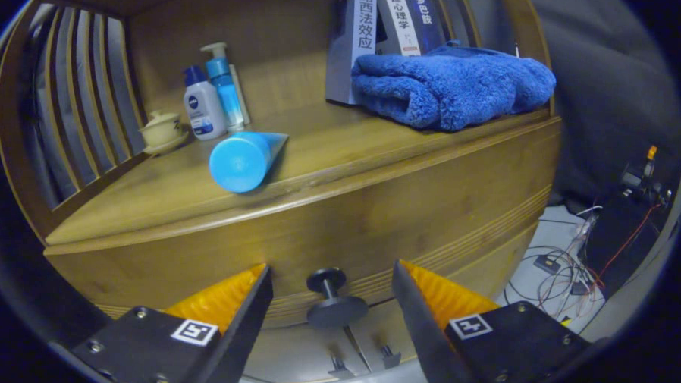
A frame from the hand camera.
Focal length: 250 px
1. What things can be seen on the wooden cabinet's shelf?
A lidded cup, a white bottle, a blue pump bottle, a blue tube, some books and a blue towel are on the shelf.
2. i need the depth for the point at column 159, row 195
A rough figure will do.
0.15 m
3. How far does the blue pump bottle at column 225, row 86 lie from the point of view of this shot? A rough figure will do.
0.33 m
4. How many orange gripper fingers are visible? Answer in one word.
Two
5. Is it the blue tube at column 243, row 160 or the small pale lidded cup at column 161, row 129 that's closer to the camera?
the blue tube
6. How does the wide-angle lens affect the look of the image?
It bends straight edges into curves and leaves the corners of the image dark.
